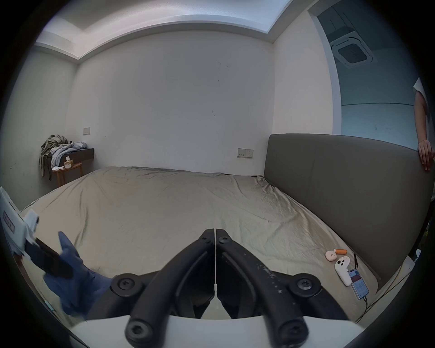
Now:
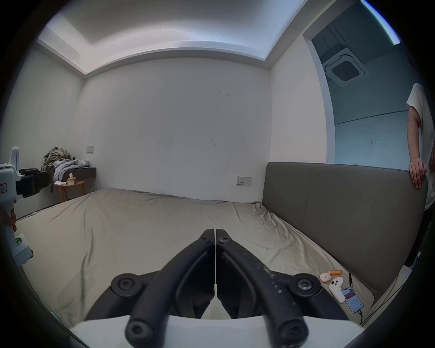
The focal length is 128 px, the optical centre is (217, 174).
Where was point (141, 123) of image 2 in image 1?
[137, 97]
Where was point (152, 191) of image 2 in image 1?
[150, 165]
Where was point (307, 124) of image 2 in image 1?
[312, 95]
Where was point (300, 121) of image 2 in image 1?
[305, 93]
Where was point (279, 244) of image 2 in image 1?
[282, 217]
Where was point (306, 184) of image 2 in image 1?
[310, 156]
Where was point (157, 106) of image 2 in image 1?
[154, 79]
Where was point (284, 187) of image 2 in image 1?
[287, 159]
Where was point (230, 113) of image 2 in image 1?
[230, 84]
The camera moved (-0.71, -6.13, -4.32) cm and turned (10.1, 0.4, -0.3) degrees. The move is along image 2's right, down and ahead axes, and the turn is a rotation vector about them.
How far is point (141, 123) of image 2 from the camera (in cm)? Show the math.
In image 1: (137, 97)
Lens distortion: too large to triangulate
Depth by eye ≈ 129.5 cm
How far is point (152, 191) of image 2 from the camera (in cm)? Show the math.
In image 1: (150, 165)
Lens distortion: too large to triangulate
Depth by eye ≈ 138.2 cm
